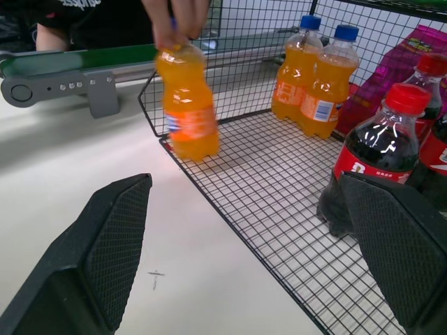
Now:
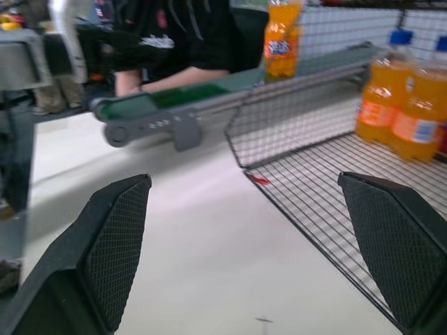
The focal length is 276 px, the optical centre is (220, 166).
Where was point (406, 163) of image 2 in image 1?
[309, 139]
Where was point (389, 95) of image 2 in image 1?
[299, 76]
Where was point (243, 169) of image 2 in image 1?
[159, 138]
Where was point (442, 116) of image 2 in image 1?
[338, 98]
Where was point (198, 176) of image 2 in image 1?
[112, 144]
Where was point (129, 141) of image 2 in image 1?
[35, 102]
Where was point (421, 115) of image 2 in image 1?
[322, 96]
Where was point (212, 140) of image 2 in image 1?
[133, 109]
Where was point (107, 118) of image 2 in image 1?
[8, 74]
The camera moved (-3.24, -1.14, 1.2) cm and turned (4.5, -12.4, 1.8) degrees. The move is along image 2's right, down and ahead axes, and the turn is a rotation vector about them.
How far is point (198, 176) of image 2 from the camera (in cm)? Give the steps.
Match in image 1: (112, 144)
Lens distortion: small
Corrected for the turn = (112, 144) rotated by (-4.5, 12.4, -1.8) degrees = (176, 169)
Disparity in x = 176 − 198 = -22 px
Pixels from centre = 176 − 220 = -44 px
Depth = (focal length × move right − pixels from centre × move ahead) ÷ disparity = (276 × (-3.24) − (-44) × 1.2) ÷ (-22) = (-894.24 − (-52.8)) ÷ (-22) = -841.44 ÷ (-22) = 38.2 cm
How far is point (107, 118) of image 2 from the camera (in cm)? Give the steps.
Match in image 1: (8, 74)
Lens distortion: too large to triangulate
Depth by eye ≈ 38.2 cm
